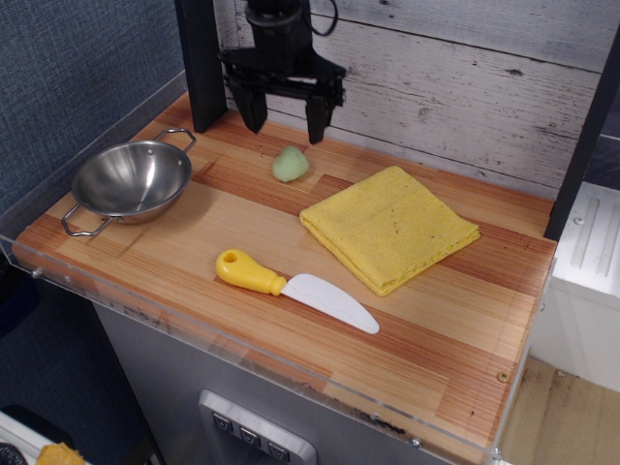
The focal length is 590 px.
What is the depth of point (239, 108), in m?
0.481
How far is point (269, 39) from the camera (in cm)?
41.8
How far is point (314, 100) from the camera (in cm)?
44.5
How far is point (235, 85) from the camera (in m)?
0.461
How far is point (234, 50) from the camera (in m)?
0.460
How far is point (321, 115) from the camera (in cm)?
45.4
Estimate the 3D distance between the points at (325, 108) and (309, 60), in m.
0.038
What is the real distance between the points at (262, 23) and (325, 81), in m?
0.069
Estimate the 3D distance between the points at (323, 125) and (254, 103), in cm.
6.3
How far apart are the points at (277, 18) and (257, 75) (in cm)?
7.2
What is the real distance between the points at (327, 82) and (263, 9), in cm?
7.5
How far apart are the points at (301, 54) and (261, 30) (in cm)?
5.0
